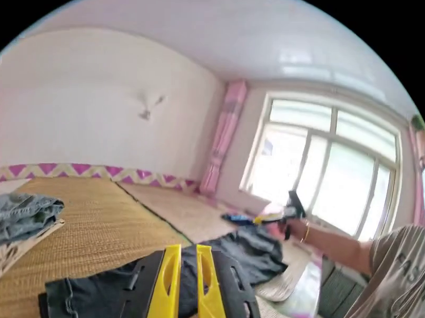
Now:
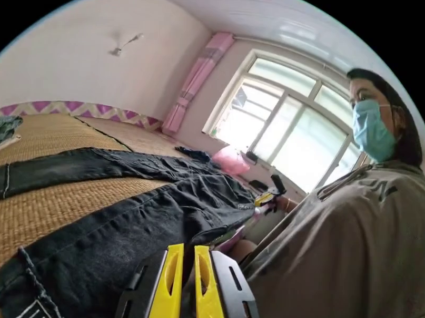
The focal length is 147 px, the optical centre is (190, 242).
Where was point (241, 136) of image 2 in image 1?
[278, 189]
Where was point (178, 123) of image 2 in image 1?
[214, 182]
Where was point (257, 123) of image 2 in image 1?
[291, 171]
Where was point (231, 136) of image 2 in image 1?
[269, 190]
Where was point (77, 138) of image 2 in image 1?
[131, 231]
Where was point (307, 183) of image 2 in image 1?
[349, 223]
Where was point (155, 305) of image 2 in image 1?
moved
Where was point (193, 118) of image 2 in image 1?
[228, 176]
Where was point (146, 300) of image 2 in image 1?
on the gripper
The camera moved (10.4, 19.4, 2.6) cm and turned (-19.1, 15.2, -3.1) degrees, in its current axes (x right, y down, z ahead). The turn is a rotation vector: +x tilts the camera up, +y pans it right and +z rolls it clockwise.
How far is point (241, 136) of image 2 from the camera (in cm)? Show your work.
Same point in image 1: (278, 189)
Lens distortion: too large to triangulate
Estimated depth ≈ 166.3 cm
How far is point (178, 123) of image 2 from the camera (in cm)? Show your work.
Same point in image 1: (214, 182)
Lens distortion: too large to triangulate
Estimated depth ≈ 184.9 cm
